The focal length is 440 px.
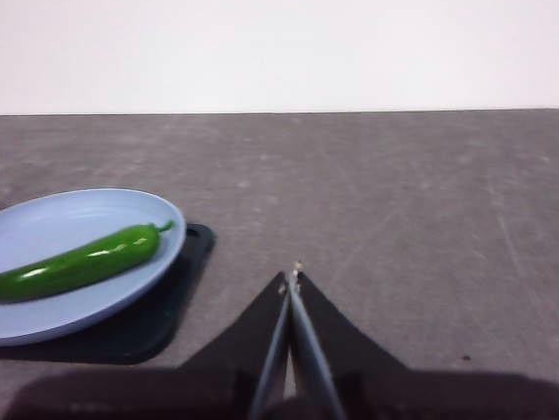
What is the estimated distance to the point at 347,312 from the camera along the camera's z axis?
1.077 feet

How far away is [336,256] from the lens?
39.0 centimetres

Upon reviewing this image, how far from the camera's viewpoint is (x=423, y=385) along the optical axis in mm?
56

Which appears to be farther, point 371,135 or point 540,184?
point 371,135

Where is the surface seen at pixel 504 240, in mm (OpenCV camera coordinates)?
(202, 27, 400)

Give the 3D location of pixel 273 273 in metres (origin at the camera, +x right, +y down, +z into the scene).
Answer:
(-0.005, 0.053, 0.372)

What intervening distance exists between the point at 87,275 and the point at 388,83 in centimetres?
55.3

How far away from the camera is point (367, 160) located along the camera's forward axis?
56.3cm

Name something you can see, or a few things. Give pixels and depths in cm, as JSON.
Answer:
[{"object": "pepper", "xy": [63, 266], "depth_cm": 34.0}, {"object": "plate", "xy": [25, 228], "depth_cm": 42.5}]

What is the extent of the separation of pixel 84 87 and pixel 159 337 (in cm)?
57.8

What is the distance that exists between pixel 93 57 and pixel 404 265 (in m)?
0.607

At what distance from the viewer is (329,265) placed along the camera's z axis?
378 millimetres

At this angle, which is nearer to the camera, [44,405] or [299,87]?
[44,405]

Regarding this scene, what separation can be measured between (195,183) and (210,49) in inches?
11.25

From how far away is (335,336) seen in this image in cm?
9.2

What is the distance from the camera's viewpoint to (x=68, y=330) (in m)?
0.300

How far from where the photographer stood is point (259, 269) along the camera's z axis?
0.379 metres

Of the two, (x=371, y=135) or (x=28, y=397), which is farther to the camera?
(x=371, y=135)
